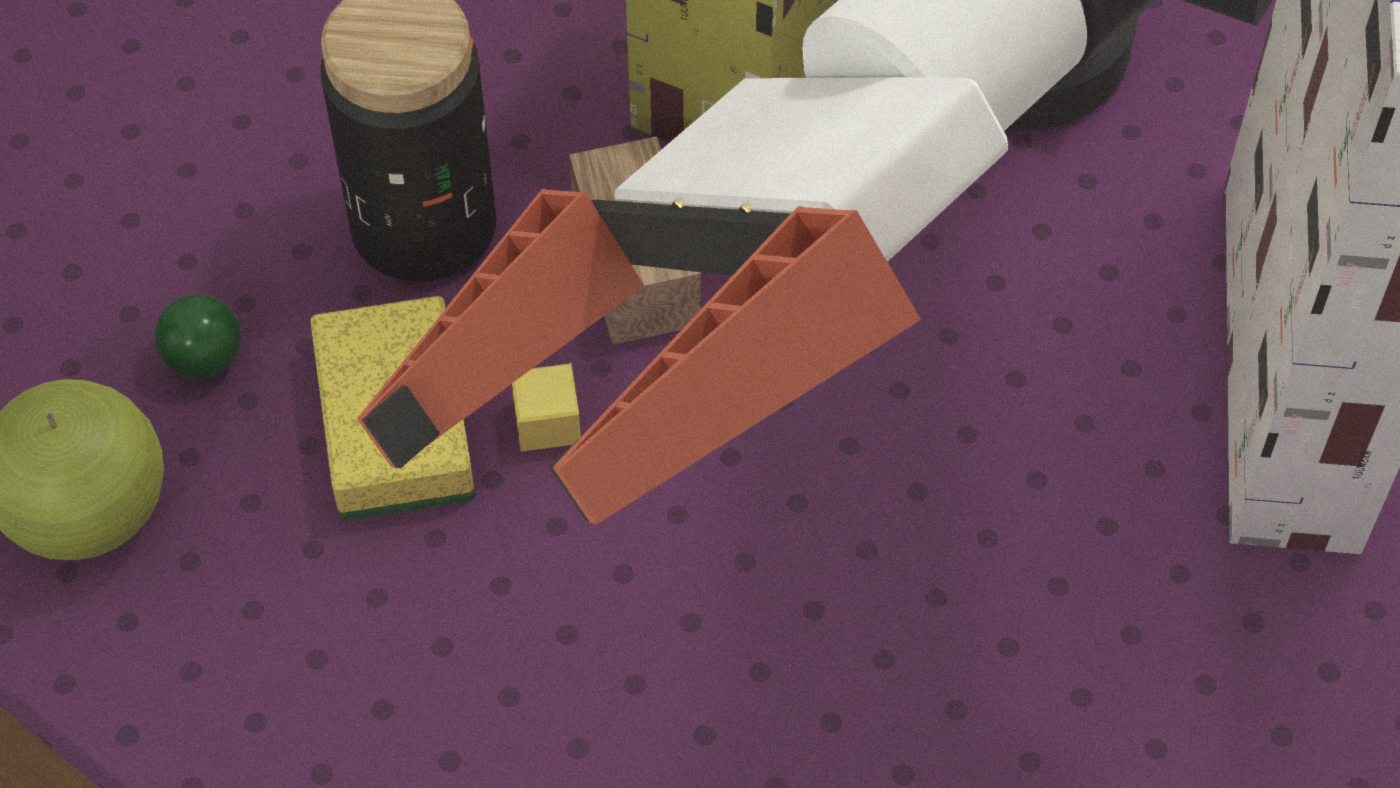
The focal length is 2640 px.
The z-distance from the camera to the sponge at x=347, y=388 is 1095 mm.
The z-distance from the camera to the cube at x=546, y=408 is 1093 mm.
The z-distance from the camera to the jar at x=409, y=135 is 1064 mm.
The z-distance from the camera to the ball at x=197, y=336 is 1103 mm.
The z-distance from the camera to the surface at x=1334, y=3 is 947 mm.
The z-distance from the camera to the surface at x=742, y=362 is 644 mm.
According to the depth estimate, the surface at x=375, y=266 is 1152 mm from the camera.
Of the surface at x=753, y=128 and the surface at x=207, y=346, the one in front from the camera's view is the surface at x=753, y=128.
